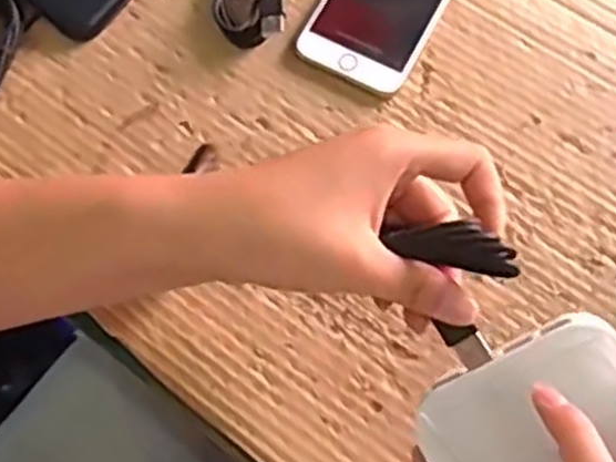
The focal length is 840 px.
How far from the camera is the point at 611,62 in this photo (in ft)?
1.588

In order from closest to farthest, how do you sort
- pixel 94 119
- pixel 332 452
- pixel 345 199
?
1. pixel 345 199
2. pixel 332 452
3. pixel 94 119

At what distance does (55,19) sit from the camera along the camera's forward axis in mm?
472

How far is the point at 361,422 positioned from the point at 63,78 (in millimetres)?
252

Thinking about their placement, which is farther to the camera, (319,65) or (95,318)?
(319,65)

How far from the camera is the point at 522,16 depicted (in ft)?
1.625

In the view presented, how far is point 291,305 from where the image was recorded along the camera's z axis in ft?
1.429

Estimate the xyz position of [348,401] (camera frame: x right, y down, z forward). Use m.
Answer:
(0.020, 0.083, 0.421)

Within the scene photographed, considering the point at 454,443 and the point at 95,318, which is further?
the point at 95,318

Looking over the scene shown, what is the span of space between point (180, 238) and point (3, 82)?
0.218 m

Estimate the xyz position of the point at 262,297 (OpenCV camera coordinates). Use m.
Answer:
(-0.024, 0.034, 0.437)

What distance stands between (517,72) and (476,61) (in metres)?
0.024

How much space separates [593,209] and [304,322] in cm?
16.6

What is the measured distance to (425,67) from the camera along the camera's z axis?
479mm

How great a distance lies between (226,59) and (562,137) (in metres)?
0.194

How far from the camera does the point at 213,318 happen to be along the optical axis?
43.1 centimetres

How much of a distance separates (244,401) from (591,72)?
0.879 feet

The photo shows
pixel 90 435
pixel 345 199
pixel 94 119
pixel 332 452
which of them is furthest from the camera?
pixel 90 435

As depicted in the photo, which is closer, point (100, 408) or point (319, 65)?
point (319, 65)

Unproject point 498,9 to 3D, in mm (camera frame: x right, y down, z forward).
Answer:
(113, -132, 494)

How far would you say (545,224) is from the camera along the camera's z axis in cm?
45.1

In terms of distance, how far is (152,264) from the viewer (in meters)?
0.318

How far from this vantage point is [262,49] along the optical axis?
48.0cm
